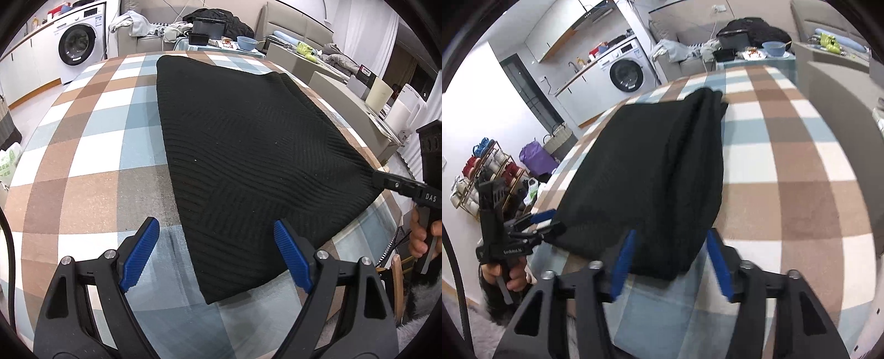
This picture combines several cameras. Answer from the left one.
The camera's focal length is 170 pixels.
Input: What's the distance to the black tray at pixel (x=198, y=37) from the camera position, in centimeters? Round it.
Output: Roughly 93cm from the viewpoint.
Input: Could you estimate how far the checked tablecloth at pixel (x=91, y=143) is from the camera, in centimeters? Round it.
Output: That's 18cm.
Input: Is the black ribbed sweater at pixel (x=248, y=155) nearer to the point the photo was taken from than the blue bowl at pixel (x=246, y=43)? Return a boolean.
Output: True
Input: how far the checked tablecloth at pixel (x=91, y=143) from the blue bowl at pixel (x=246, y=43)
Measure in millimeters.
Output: About 1351mm, straight-line.
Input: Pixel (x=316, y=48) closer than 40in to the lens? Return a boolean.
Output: False
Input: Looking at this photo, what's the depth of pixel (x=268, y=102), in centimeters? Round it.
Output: It's about 26cm away.
